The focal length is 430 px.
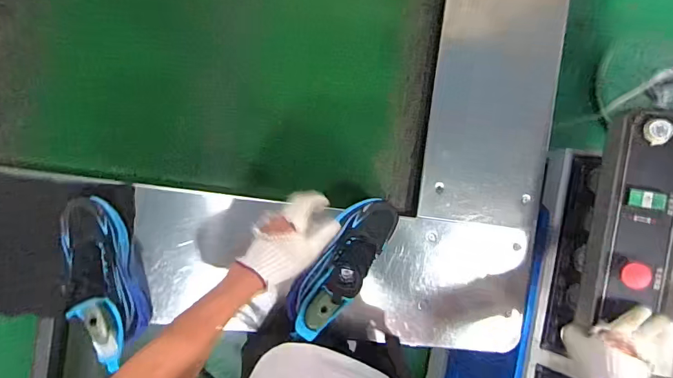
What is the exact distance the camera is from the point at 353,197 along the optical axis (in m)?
0.776

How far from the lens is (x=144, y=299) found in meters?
0.713

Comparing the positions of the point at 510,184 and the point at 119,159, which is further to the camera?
the point at 510,184

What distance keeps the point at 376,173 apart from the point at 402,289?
8.63 inches

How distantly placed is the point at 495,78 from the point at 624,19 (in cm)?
118.3

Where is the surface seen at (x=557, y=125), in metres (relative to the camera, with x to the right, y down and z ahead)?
(0.915, -0.264, 1.771)

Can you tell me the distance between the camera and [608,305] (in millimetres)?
692

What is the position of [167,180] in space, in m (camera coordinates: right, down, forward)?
(-0.298, -0.014, 0.754)

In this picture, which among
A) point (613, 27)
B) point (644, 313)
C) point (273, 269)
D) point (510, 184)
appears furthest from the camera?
point (613, 27)

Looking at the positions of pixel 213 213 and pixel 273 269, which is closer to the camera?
pixel 273 269

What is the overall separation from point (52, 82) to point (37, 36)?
7.9cm

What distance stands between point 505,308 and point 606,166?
337 millimetres

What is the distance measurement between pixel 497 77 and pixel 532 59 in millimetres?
75

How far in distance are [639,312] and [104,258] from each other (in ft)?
2.715

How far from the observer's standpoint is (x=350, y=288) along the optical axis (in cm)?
65.7

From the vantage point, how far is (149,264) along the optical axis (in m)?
0.740

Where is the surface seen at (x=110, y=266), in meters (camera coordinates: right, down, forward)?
(-0.344, 0.117, 0.649)

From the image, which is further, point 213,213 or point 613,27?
point 613,27

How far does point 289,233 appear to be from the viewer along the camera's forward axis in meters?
0.592

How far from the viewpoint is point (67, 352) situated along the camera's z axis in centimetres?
118.0

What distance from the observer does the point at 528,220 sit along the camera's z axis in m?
0.815

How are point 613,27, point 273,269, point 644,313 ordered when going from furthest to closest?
1. point 613,27
2. point 644,313
3. point 273,269

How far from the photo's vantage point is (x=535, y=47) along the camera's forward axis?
806 millimetres
